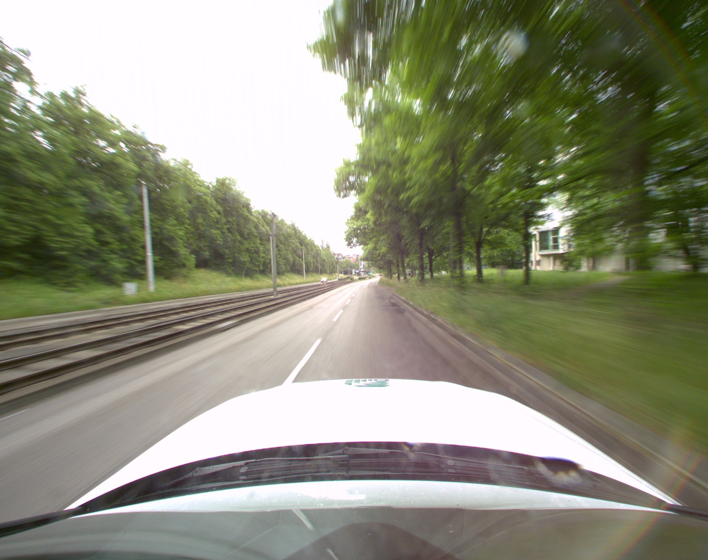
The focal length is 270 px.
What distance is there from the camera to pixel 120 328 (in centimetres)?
971

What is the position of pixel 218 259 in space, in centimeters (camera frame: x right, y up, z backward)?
(-2174, 322, -4461)

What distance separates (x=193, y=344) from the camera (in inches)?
264

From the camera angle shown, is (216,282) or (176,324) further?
(216,282)

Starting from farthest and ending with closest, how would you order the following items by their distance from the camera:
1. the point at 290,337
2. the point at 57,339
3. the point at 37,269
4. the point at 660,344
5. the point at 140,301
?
the point at 140,301, the point at 37,269, the point at 57,339, the point at 290,337, the point at 660,344

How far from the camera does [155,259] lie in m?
27.9

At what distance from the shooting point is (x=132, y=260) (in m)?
27.0

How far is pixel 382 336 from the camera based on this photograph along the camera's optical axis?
6.98 metres

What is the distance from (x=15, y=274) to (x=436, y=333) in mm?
26557

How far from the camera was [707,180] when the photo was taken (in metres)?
12.9

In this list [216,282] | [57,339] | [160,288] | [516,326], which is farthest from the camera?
[216,282]

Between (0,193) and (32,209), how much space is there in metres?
1.47

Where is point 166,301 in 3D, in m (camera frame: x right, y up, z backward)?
(-16.82, -1.89, -25.28)

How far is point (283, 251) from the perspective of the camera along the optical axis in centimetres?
7132

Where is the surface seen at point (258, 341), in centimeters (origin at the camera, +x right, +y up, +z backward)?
(-234, -148, -686)

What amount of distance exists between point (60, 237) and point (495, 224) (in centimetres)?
3223

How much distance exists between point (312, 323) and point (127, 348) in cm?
478

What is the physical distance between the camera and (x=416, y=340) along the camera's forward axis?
6.57 m

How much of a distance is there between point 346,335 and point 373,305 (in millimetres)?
7356

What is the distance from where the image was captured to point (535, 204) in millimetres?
16491

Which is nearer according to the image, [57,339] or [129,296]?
[57,339]

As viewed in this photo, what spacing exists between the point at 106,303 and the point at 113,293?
174cm

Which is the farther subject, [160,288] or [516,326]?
[160,288]
